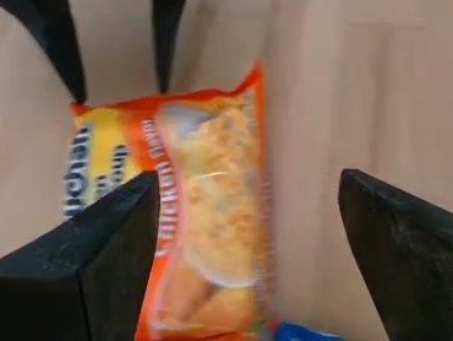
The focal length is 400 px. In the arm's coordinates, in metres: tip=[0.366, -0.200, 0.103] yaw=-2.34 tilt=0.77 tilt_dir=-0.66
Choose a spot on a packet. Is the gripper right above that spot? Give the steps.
Packet: at (189, 136)
Where the gripper would land: (256, 236)
Gap right in the image: about -0.032 m
Gap up in the image: about 0.051 m
Image right, in the arm's axes = (cos(yaw), sin(yaw)) = (cos(-2.34), sin(-2.34)) = (-0.696, -0.718)
Image up, in the arm's axes = (-sin(yaw), cos(yaw)) = (0.718, -0.696)
Move = gap right * image right + gap up * image up = -0.032 * (-0.696, -0.718) + 0.051 * (0.718, -0.696) = (0.059, -0.013) m
Goal = tip + move = (0.366, -0.200) + (0.059, -0.013) = (0.425, -0.213) m
Length of the move = sqrt(0.059^2 + (-0.013)^2) = 0.060 m
Lined up (within 0.02 m)? 0.060 >= 0.02, so no
